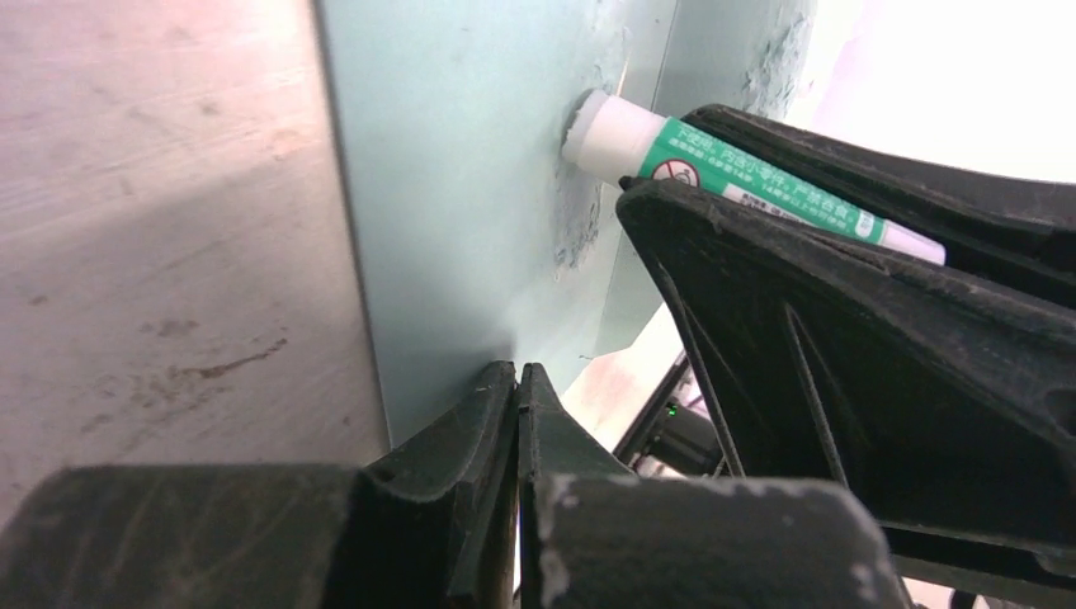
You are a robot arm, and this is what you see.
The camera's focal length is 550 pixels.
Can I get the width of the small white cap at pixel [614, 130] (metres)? Close to 0.018 m.
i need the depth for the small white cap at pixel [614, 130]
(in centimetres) The depth is 11.6 cm.
